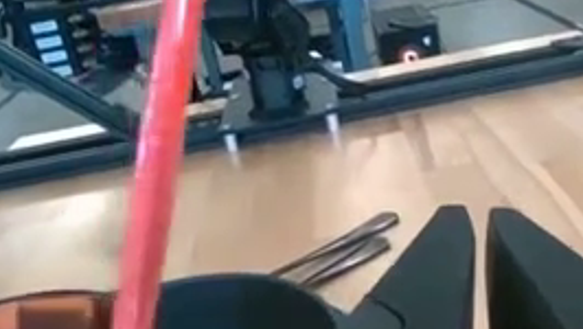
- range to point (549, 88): 0.732 metres
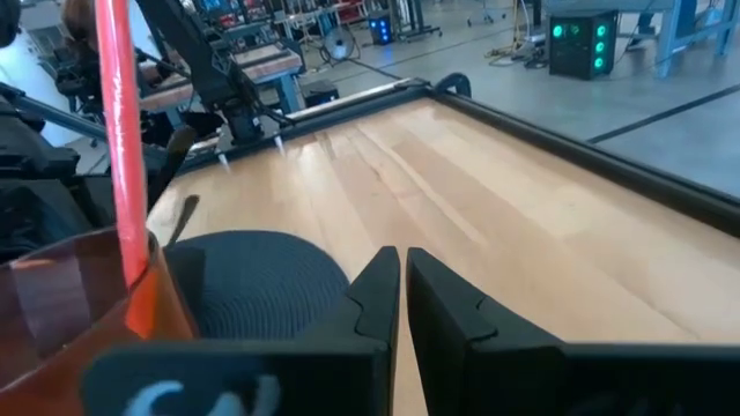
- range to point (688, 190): 0.321 metres
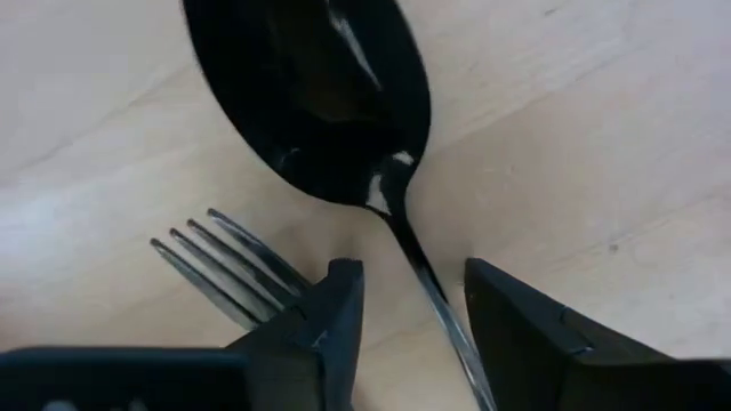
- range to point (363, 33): 0.087 metres
